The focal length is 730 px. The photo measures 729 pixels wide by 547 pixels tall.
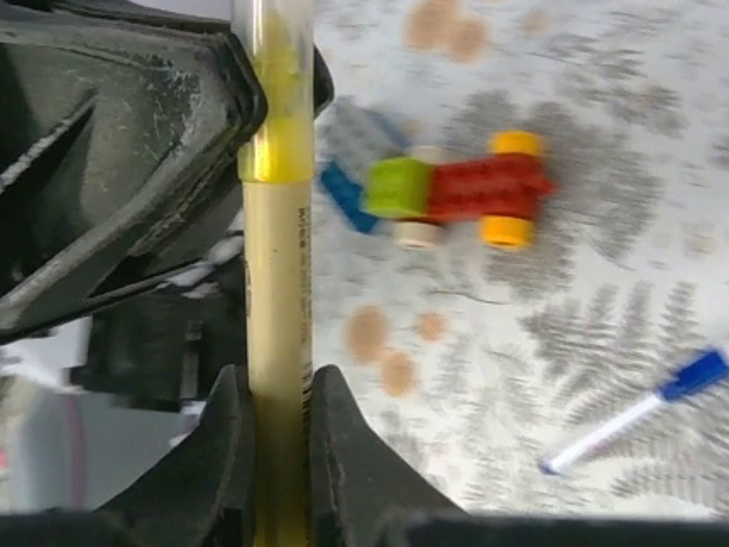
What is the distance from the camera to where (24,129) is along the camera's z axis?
5.73 inches

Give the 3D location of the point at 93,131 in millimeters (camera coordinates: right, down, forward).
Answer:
(-49, -26, 129)

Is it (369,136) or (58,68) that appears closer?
(58,68)

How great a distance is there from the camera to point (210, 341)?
51.1 cm

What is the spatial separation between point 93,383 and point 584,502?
0.290 meters

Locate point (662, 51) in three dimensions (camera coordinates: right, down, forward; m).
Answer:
(0.151, -0.113, 0.392)

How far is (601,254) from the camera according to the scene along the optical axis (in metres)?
0.392

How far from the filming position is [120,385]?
1.470 feet

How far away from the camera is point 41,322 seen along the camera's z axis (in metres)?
0.154

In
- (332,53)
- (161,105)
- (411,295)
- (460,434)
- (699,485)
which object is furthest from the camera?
(332,53)

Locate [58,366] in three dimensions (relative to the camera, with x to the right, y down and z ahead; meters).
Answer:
(-0.191, 0.058, 0.438)

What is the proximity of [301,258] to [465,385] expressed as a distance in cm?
32.8

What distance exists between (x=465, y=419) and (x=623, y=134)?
17.6 cm

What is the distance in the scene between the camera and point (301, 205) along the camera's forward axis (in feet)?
0.383

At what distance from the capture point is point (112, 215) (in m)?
0.125

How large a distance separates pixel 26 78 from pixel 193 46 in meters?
0.053

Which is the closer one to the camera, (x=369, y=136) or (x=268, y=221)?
(x=268, y=221)

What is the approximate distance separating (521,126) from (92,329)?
291 mm

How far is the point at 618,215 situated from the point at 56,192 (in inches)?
12.27

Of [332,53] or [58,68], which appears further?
[332,53]

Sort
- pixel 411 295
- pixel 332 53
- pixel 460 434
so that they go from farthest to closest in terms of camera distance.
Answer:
pixel 332 53 > pixel 411 295 > pixel 460 434

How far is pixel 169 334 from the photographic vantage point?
0.463m

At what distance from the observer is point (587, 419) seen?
378mm
